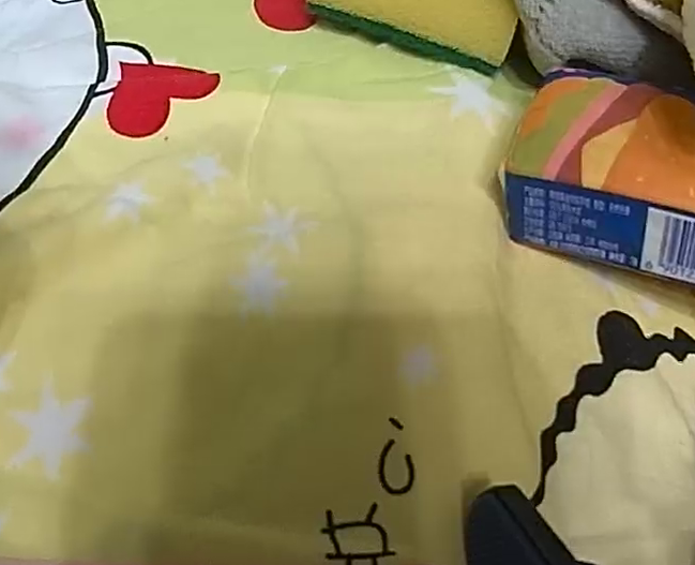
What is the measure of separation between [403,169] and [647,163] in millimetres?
60

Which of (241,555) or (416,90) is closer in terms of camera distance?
(241,555)

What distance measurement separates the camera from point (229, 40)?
0.609 ft

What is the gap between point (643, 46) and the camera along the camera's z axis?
17.1 centimetres

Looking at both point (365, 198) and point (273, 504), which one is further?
point (365, 198)

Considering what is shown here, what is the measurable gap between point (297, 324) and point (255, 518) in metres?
0.04

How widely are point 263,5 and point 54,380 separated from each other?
144mm

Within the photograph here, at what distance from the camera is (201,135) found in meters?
0.16

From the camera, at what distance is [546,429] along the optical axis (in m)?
0.12

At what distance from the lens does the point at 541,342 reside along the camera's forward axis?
0.452 ft

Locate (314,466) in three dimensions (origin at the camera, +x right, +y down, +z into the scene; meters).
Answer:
(-0.005, 0.032, 0.111)

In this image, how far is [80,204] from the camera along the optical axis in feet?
0.45

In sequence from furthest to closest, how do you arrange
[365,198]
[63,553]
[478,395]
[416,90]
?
1. [416,90]
2. [365,198]
3. [478,395]
4. [63,553]

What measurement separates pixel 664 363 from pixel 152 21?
17.2 cm

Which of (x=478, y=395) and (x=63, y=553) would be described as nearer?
(x=63, y=553)

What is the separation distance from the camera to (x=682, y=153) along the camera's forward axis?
5.12 inches

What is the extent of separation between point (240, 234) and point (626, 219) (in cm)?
8.6

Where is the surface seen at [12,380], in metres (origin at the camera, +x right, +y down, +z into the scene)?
(-0.061, 0.018, 0.109)

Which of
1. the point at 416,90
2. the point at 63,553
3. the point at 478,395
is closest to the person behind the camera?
the point at 63,553

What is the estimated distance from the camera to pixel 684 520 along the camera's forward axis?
118 mm

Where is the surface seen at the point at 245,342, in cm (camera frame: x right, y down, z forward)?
(-1.9, 1.1, 12.4)

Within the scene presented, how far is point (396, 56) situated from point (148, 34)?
7.5 cm

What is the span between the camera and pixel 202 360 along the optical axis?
120mm
